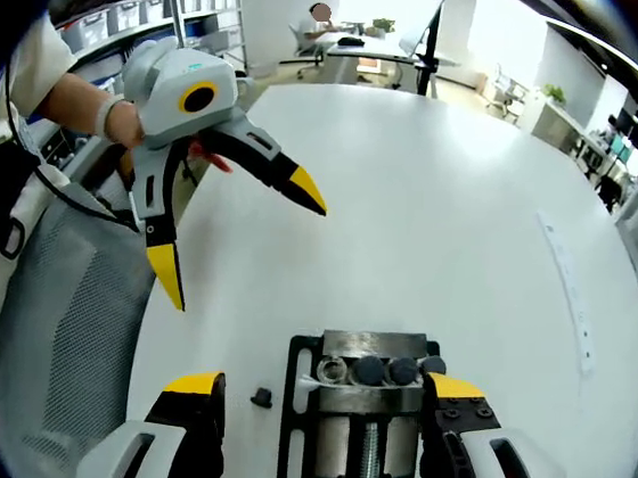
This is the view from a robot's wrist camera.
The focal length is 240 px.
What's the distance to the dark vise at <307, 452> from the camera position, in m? 0.139 m
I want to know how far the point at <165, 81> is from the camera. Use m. 0.109 m
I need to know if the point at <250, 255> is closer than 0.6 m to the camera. yes
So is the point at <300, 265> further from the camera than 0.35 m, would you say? no
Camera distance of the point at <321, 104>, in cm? 49.0 cm
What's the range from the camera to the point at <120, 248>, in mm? 219 mm
